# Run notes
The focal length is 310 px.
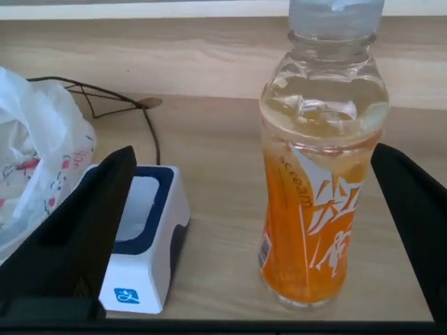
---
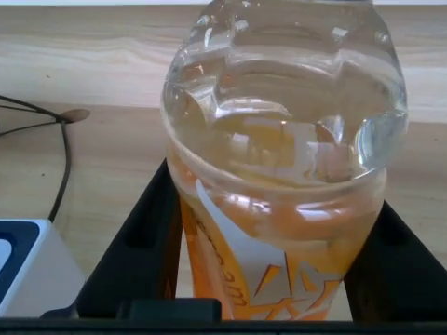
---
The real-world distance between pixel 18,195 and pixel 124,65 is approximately 0.229 m.
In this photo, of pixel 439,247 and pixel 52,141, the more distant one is pixel 52,141.
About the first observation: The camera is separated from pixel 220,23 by 0.492 m.
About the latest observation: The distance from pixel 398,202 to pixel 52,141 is 0.429 m.
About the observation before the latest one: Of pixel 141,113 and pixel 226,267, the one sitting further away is pixel 141,113.
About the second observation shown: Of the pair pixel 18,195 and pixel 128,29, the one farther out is pixel 128,29.
